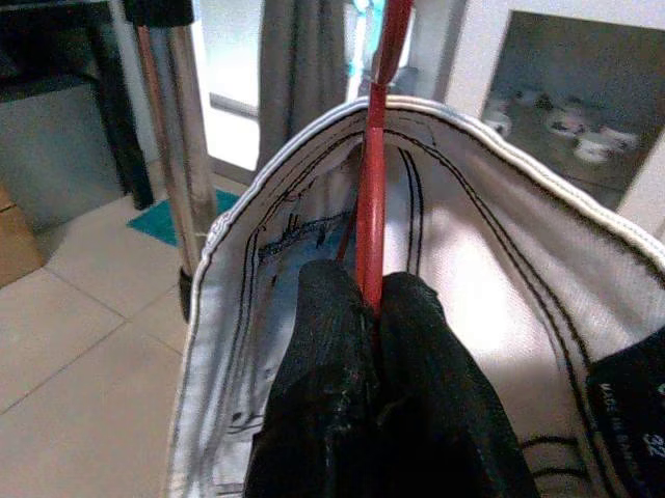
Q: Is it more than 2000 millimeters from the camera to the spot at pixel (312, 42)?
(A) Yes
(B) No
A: (B) No
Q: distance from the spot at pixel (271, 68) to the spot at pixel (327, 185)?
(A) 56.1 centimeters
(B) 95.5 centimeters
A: (B) 95.5 centimeters
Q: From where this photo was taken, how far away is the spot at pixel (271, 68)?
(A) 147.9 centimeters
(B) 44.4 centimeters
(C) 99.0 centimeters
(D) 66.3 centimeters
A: (C) 99.0 centimeters
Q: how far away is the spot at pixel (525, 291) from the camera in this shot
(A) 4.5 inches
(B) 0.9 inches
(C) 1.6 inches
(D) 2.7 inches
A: (A) 4.5 inches
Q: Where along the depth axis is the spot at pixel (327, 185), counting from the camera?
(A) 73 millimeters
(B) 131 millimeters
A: (B) 131 millimeters
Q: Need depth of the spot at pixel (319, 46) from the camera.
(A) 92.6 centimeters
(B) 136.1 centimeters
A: (A) 92.6 centimeters
